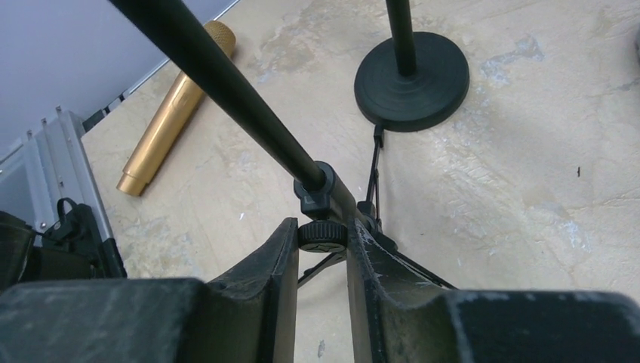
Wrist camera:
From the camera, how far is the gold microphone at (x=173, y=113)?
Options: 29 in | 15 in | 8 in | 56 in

15 in

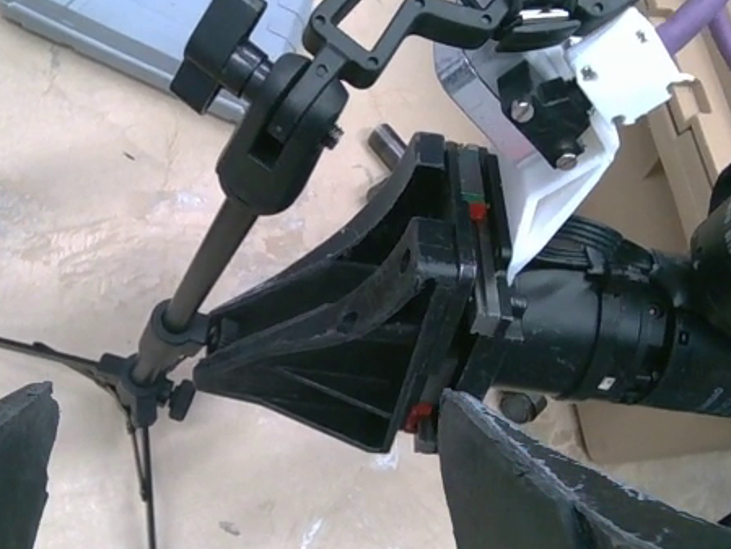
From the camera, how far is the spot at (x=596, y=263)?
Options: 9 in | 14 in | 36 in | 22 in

9 in

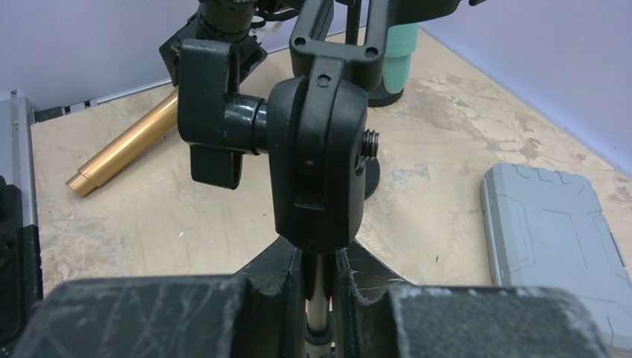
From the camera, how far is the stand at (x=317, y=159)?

3 in

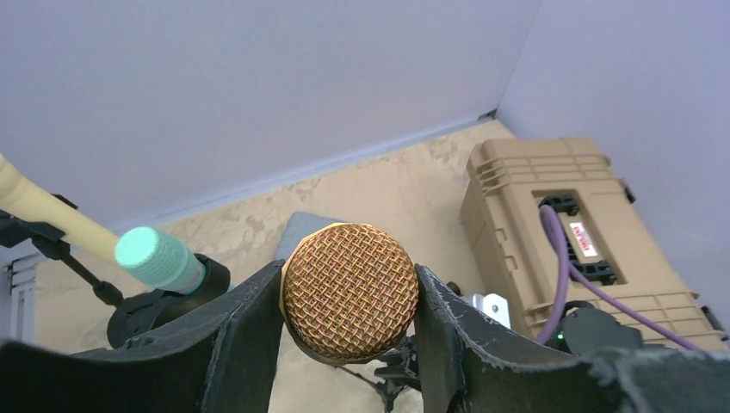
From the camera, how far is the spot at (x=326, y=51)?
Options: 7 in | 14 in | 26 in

26 in

